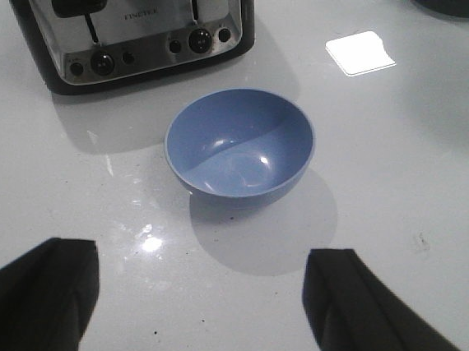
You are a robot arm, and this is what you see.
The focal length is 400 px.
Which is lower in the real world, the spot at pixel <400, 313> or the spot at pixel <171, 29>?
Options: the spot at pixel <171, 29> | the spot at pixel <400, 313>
the spot at pixel <171, 29>
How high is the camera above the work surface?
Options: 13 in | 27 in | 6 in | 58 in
13 in
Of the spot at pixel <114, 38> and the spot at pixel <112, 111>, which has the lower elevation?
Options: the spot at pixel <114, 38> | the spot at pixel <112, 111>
the spot at pixel <112, 111>
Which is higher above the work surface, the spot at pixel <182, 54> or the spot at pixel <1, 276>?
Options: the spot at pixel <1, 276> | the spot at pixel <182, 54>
the spot at pixel <1, 276>
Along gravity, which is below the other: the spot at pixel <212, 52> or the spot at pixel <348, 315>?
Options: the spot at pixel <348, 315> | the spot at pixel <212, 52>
the spot at pixel <212, 52>
